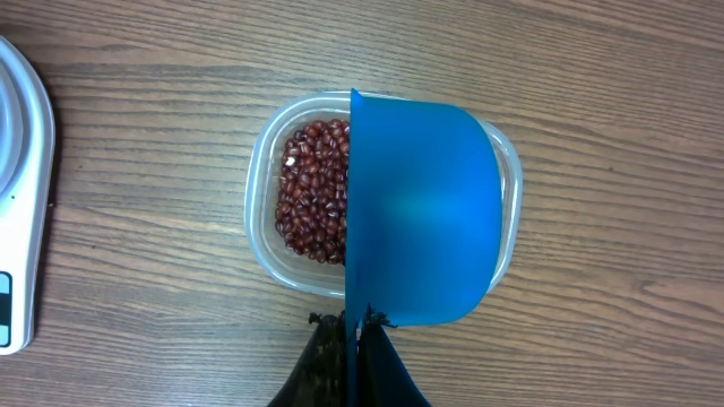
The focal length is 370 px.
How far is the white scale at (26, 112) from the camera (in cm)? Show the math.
Real size ≈ 19.4 cm
Opposite edges: (27, 61), (27, 345)
Apparent size = 345 − 61 = 284 px
Distance = focal length × real size / apparent size = 370 × 19.4 / 284 = 25.3 cm
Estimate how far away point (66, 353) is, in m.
0.27
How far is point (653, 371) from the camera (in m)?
0.32
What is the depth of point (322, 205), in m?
0.23
